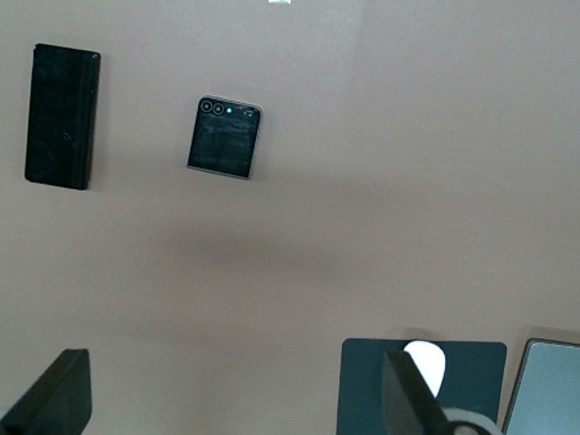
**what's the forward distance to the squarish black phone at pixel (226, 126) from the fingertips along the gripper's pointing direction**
Looks like 16.0 in.

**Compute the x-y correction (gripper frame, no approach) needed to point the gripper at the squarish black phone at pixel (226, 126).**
You'd move 1.5 in to the left and 3.2 in up.

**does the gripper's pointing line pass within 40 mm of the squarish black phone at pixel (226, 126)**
no

